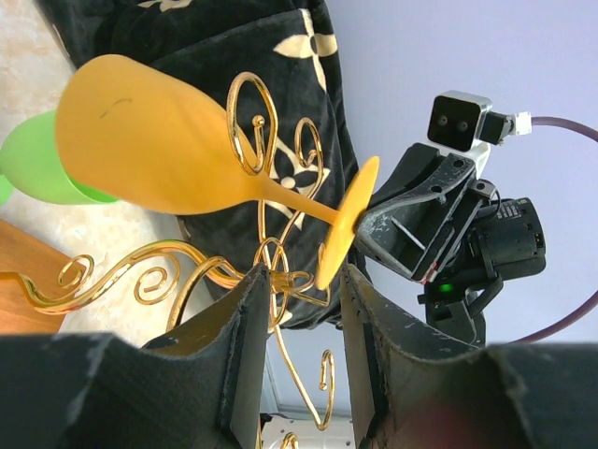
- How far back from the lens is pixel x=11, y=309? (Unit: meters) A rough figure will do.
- 0.36 meters
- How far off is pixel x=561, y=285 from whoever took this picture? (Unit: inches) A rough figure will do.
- 26 inches
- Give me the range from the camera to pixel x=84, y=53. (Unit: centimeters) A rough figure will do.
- 46 centimeters
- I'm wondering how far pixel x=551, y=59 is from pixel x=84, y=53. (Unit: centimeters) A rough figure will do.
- 66 centimeters
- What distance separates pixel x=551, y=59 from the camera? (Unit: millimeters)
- 546 millimeters
